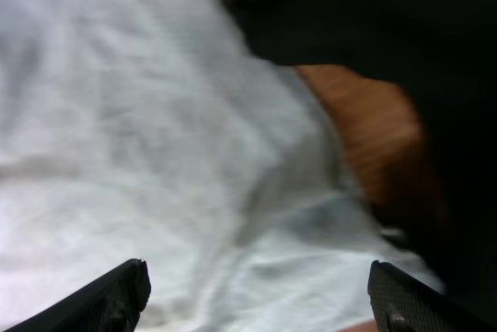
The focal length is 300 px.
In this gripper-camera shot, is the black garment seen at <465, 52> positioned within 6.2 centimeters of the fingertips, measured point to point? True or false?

False.

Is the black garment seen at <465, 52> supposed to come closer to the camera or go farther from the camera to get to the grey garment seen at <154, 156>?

Farther.

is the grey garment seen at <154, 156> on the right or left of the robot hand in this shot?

Left.

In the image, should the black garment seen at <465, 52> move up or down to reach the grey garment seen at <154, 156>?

Down.

